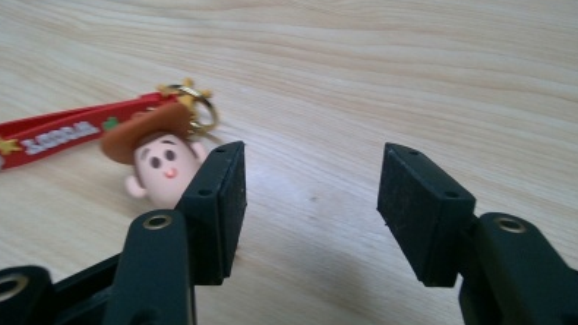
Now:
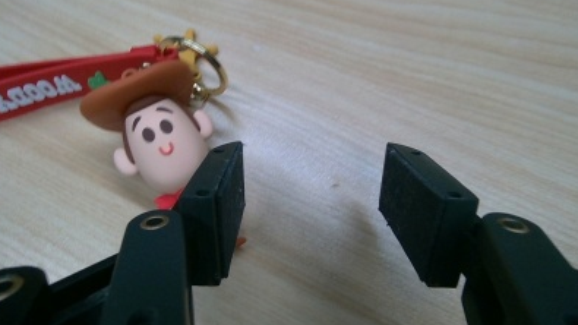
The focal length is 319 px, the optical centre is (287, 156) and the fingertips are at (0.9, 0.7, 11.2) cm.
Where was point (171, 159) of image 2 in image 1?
[175, 181]
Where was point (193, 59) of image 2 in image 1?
[190, 102]
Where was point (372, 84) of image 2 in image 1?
[342, 113]
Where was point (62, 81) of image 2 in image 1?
[81, 126]
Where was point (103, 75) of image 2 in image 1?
[116, 118]
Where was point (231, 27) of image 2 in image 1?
[222, 74]
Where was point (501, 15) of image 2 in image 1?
[450, 50]
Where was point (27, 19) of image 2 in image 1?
[50, 78]
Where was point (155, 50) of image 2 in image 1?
[159, 96]
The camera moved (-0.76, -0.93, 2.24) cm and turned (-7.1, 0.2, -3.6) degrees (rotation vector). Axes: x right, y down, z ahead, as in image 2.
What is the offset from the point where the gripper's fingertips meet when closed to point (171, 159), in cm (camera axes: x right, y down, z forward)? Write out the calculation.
Match in image 1: (175, 181)
Lens distortion: small
With the camera's turn undone = (175, 181) rotated by (7.1, -0.2, 3.6) degrees = (174, 134)
Parallax in y = 134 - 159 = -25 px
Pixels from centre = 134 - 156 = -22 px
Depth = (focal length · move down - pixels from centre · move ahead) / parallax = (319 · (-0.93) - (-22) · 2.24) / (-25) = (-296.67 - (-49.28)) / (-25) = -247.39 / (-25) = 9.9 cm
Right of the camera = (x - centre x) · depth / focal length = (171 - 287) · 9.9 / 319 = -3.6 cm
Down from the camera = (y - centre y) · depth / focal length = (159 - 156) · 9.9 / 319 = 0.1 cm
From the fingertips = (right, down, depth) - fingertips = (-3.6, 0.1, 9.9) - (0.9, 0.7, 11.2) = (-4.5, -0.6, -1.3) cm
Is that point where the fingertips would close? maybe
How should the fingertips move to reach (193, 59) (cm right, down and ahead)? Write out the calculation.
Match in image 1: (190, 102)
Lens distortion: small
With the camera's turn undone = (190, 102) rotated by (7.1, -0.2, 3.6) degrees = (191, 54)
Parallax in y = 54 - 59 = -5 px, too small to triangulate
Depth by eye ≈ 13.2 cm
Right of the camera = (x - centre x) · depth / focal length = (193 - 287) · 13.2 / 319 = -3.9 cm
Down from the camera = (y - centre y) · depth / focal length = (59 - 156) · 13.2 / 319 = -4.0 cm
From the fingertips = (right, down, depth) - fingertips = (-3.9, -4.0, 13.2) - (0.9, 0.7, 11.2) = (-4.8, -4.7, 2.0) cm
Is that point where the fingertips would close? no
